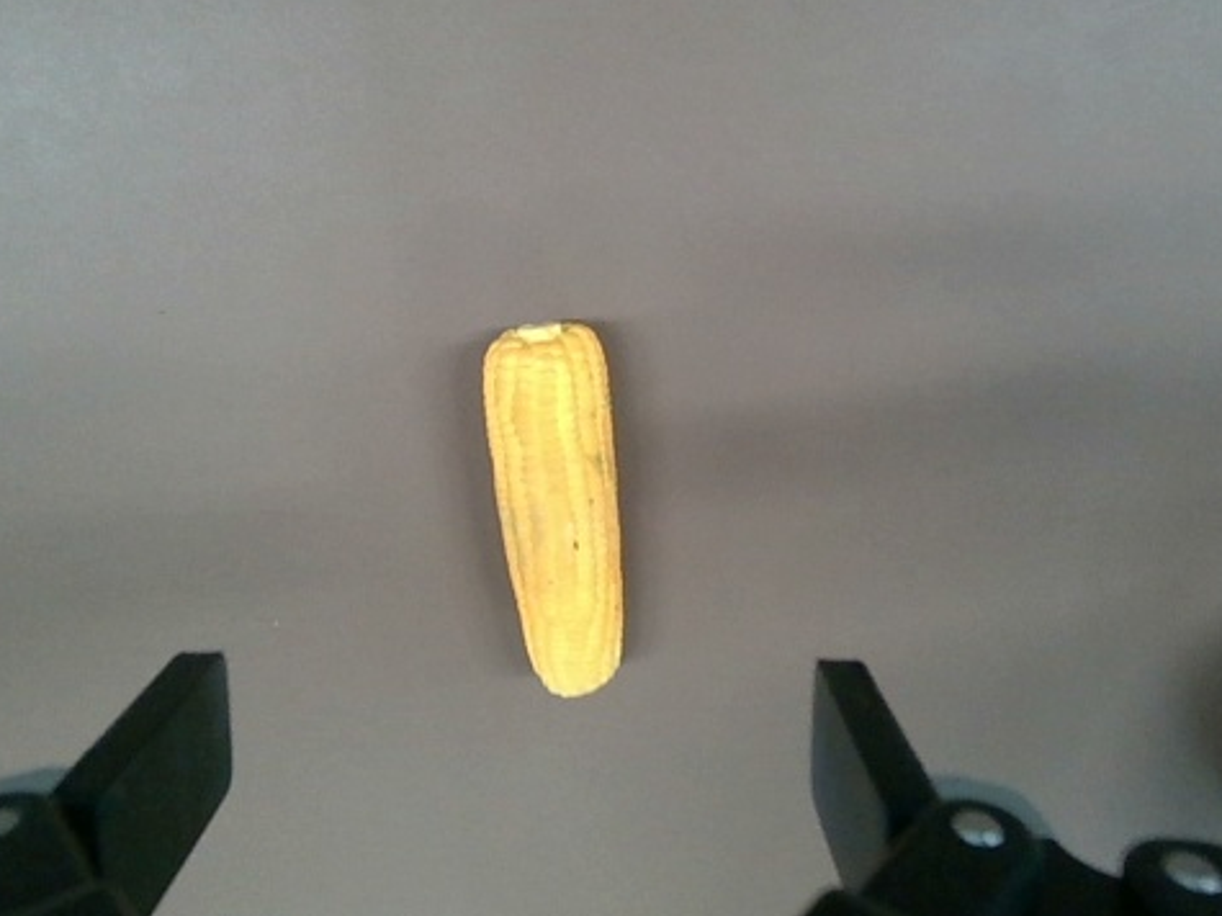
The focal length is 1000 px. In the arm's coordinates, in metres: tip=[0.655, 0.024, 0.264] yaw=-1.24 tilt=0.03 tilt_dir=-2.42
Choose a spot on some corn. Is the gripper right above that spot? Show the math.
Corn: at (546, 369)
Where the gripper would land: (554, 395)
Offset right in the picture ≈ -0.002 m
Offset up in the picture ≈ 0.009 m
Picture right, in the arm's axes = (cos(yaw), sin(yaw)) = (cos(-1.24), sin(-1.24)) = (0.325, -0.946)
Picture up, in the arm's axes = (-sin(yaw), cos(yaw)) = (0.946, 0.325)
Move = offset right * picture right + offset up * picture up = -0.002 * (0.325, -0.946) + 0.009 * (0.946, 0.325) = (0.008, 0.005) m
Goal = tip + move = (0.655, 0.024) + (0.008, 0.005) = (0.663, 0.029) m
Length of the move = sqrt(0.008^2 + 0.005^2) = 0.009 m
Lined up (within 0.02 m)? 0.009 < 0.02, so yes
